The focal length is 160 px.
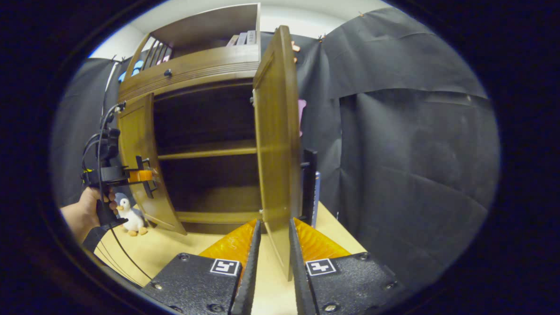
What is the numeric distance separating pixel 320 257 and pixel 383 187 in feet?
2.402

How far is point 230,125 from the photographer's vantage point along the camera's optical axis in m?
0.627

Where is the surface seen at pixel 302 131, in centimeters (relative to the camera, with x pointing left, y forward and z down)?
(-16.2, 107.5, -21.2)

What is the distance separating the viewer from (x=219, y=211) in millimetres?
535

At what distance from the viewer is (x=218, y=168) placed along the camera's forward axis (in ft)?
2.350

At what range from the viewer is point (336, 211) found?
1.195 m

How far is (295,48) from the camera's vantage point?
2.871ft

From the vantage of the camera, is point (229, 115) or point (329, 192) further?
point (329, 192)

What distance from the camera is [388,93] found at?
0.483 meters

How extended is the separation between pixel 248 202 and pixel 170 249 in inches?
17.04

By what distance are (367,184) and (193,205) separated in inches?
34.86

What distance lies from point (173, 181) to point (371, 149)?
1087 millimetres

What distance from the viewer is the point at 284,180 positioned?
184mm

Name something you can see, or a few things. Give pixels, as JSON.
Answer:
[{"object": "light wooden tabletop", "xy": [160, 250]}]

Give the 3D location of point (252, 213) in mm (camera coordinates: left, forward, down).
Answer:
(104, 530, 243)

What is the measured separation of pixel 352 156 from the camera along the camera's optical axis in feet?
3.058

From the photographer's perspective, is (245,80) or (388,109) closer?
(245,80)
